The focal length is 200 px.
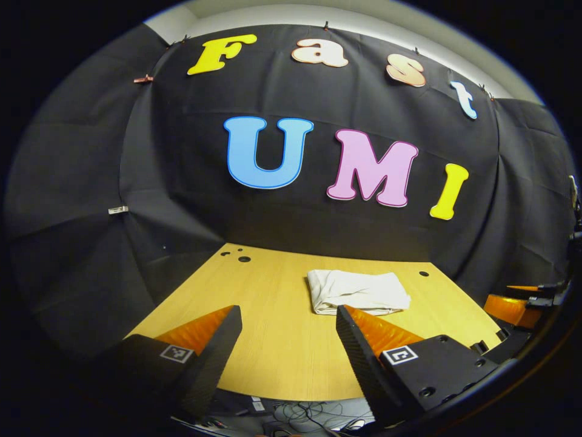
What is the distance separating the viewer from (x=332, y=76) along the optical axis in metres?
0.560

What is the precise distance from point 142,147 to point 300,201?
0.768 metres

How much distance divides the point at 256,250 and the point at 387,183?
2.207 feet

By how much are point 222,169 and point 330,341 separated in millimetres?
766

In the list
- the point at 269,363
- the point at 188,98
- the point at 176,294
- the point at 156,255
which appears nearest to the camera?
the point at 269,363

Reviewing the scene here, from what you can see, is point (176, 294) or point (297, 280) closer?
point (176, 294)

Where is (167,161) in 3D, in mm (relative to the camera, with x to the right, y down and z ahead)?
(-560, -294, 716)

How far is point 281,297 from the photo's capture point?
58.3 cm

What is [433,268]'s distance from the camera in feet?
2.605

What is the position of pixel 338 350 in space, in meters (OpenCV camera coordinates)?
(0.119, 0.371, 0.367)

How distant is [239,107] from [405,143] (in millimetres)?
676

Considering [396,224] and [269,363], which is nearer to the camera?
[269,363]

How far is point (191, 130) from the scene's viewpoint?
0.662 metres

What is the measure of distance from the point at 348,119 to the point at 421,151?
1.108 feet

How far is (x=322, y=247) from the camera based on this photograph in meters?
0.847

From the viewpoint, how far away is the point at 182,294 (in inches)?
19.91

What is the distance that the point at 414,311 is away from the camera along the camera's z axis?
19.61 inches

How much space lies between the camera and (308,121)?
0.639m

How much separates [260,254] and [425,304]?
748 mm

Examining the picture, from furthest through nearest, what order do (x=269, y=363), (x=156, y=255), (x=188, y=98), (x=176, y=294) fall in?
(x=156, y=255) > (x=188, y=98) > (x=176, y=294) > (x=269, y=363)

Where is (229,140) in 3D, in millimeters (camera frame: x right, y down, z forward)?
(-239, -345, 675)

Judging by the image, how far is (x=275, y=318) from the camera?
48.1 cm

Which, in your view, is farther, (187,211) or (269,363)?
(187,211)
